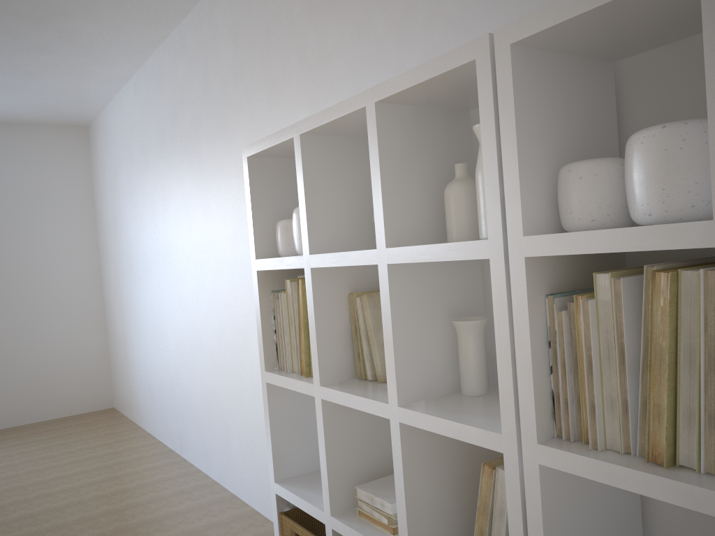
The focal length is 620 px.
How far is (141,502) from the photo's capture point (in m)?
3.60

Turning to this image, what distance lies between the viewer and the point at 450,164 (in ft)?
5.57

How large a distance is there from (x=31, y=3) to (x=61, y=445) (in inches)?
131

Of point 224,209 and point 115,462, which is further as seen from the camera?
point 115,462

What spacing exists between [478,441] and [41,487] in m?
3.64

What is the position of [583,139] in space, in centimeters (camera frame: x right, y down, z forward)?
(48, -29, 131)

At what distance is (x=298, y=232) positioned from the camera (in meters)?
2.04

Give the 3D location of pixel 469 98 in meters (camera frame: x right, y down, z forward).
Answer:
(0.29, -0.46, 1.60)

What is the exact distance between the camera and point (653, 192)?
3.35ft

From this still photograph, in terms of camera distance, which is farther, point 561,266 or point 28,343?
point 28,343

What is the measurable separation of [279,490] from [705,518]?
55.2 inches

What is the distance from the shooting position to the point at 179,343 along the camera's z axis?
4.22 m

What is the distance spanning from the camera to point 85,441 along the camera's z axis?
5.01 m

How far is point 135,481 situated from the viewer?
156 inches

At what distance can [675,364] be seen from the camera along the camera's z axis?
3.36 feet

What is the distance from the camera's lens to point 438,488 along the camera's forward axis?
5.45ft

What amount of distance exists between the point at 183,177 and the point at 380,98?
259 centimetres

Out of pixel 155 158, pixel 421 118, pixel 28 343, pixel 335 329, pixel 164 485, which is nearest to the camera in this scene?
pixel 421 118

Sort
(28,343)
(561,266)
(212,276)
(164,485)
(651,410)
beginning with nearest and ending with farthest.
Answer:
(651,410), (561,266), (212,276), (164,485), (28,343)

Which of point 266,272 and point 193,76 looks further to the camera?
point 193,76

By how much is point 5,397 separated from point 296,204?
15.4 ft

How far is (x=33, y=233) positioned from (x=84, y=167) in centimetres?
80

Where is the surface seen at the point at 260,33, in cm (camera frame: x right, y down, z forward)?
(-44, -111, 282)
